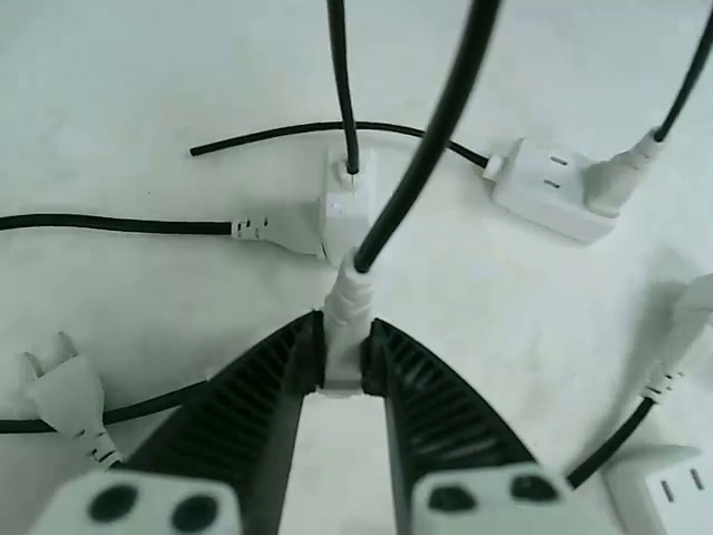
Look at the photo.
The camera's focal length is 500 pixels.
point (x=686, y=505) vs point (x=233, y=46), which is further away point (x=233, y=46)
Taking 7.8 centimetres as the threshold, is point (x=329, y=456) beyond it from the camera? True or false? true
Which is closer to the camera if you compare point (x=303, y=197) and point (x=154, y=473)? point (x=154, y=473)
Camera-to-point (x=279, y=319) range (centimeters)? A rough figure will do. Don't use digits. twenty centimetres
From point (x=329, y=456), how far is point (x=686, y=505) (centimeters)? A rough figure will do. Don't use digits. twelve centimetres
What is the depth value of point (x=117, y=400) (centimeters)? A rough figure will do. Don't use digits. nineteen centimetres
